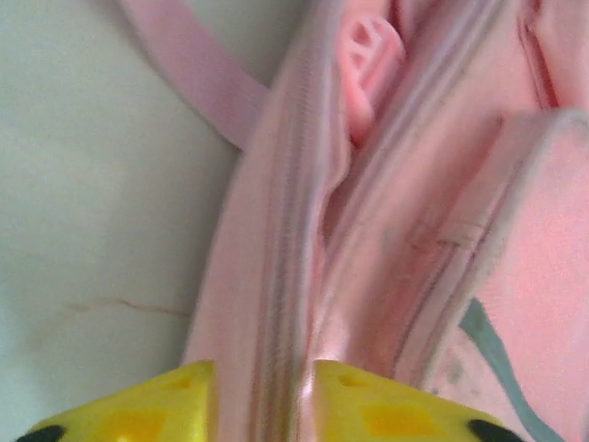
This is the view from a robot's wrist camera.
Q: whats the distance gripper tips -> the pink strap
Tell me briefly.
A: My estimate: 10.0 cm.
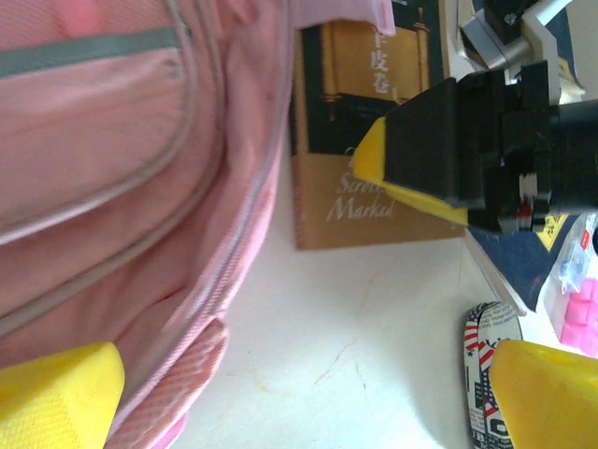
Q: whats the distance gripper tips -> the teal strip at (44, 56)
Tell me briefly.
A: My estimate: 13.7 cm.
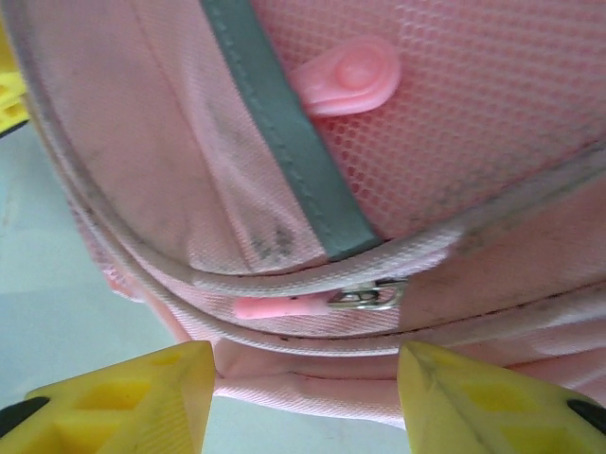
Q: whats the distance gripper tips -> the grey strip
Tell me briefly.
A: My estimate: 4.0 cm.
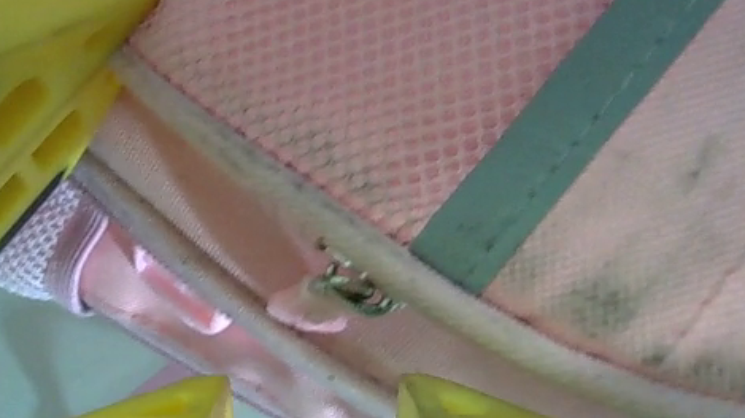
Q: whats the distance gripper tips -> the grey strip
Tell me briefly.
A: My estimate: 6.1 cm.
